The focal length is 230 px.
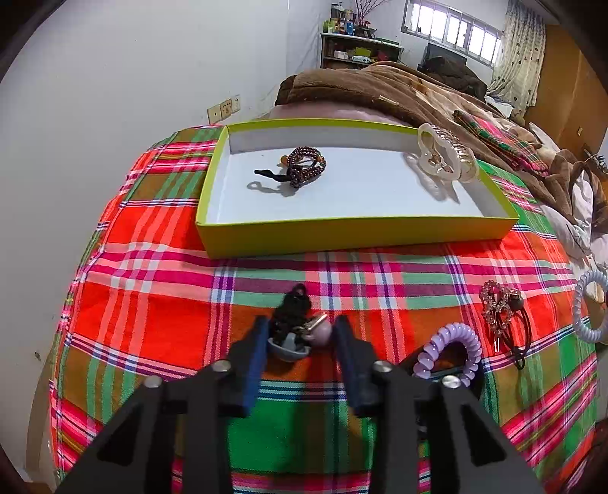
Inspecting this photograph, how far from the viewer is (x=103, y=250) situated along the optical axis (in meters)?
0.14

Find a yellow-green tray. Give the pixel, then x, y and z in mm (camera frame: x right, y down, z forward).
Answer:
[354,227], at (32, -20, 134)

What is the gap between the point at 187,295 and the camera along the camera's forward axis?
0.425 feet

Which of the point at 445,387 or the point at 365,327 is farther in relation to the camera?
the point at 365,327

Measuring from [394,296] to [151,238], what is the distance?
0.18 meters

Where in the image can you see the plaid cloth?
[152, 304]

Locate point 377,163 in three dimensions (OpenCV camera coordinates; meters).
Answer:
(0.081, -0.103, 0.220)

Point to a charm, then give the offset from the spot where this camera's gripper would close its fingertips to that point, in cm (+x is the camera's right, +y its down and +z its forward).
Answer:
(297, 330), offset (-0.1, -0.1, -1.8)

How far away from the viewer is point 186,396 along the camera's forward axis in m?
0.06

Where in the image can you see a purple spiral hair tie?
(453, 350)

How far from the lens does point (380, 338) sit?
0.405ft

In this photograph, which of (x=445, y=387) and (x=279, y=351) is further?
(x=279, y=351)

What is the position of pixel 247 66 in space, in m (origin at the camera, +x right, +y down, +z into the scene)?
(-0.279, -1.028, 0.891)

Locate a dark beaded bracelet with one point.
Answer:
[304, 168]

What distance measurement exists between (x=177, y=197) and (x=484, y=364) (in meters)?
0.27

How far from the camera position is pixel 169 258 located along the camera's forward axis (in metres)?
0.14

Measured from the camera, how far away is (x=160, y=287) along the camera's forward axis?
13.0 centimetres

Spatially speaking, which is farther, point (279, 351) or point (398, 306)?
point (398, 306)

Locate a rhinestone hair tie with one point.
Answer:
(502, 307)

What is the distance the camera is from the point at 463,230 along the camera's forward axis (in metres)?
0.15

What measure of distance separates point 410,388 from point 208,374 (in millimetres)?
69

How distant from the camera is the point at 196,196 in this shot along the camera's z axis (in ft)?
0.60

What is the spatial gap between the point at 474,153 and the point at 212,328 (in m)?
0.53
